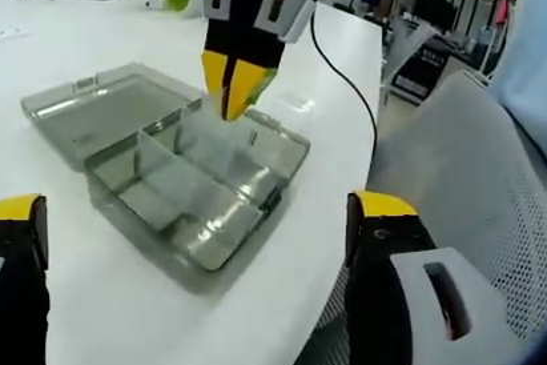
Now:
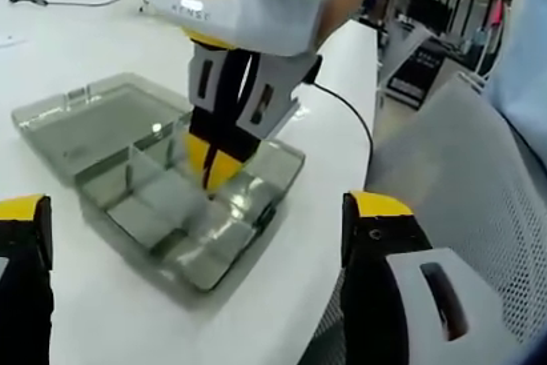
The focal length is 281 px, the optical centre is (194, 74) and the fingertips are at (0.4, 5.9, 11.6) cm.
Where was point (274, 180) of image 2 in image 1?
[280, 168]
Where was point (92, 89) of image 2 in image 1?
[100, 79]
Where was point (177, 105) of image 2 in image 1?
[185, 95]
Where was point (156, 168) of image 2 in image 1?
[165, 153]
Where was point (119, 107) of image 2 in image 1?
[127, 96]
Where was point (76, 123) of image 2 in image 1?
[84, 112]
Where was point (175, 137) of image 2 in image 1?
[182, 124]
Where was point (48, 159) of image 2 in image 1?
[58, 145]
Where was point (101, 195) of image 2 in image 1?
[111, 179]
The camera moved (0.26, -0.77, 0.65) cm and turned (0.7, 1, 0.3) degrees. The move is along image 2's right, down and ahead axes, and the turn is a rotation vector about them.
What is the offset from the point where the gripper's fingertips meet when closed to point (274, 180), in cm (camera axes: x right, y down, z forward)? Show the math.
Match in image 1: (280, 168)
Lens distortion: small
Corrected for the turn = (280, 168) rotated by (-0.7, -1, -0.3) degrees = (276, 171)
Disparity in y = 171 - 180 = -9 px, too small to triangulate
Depth by eye ≈ 24.9 cm
Right of the camera ≈ 7.7 cm
Down from the camera ≈ 10.2 cm
From the fingertips = (right, down, depth) - fingertips = (7.7, 10.2, 24.9) - (0.4, 5.9, 11.6) = (7.3, 4.3, 13.3) cm
Would closing now pinch that exact spot? no
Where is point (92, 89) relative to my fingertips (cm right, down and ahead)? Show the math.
Match in image 1: (100, 79)
Lens distortion: small
Corrected for the turn = (100, 79) rotated by (-0.7, -1, -0.3) degrees = (95, 83)
Disparity in y = 83 - 89 = -6 px, too small to triangulate
Depth by eye ≈ 30.4 cm
Right of the camera ≈ -11.6 cm
Down from the camera ≈ 1.7 cm
From the fingertips = (right, down, depth) - fingertips = (-11.6, 1.7, 30.4) - (0.4, 5.9, 11.6) = (-12.0, -4.2, 18.8) cm
Would closing now pinch that exact spot? no
